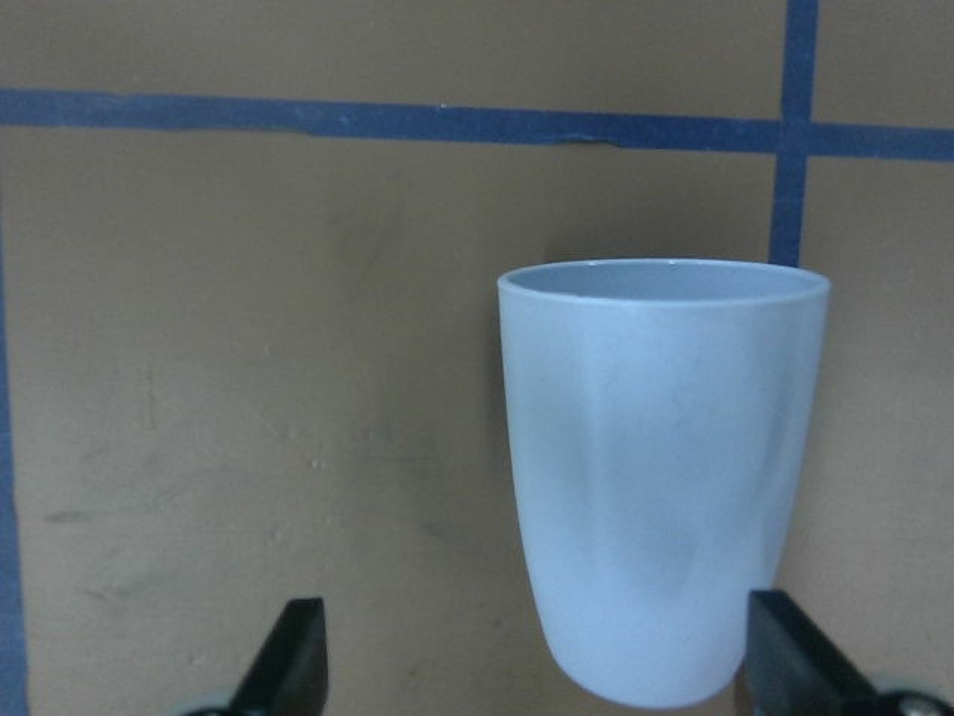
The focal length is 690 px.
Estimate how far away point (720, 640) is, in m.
0.16
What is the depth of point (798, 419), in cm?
15.7
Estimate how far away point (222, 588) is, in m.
0.21
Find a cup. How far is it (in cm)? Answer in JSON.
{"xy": [661, 373], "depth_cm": 13.9}
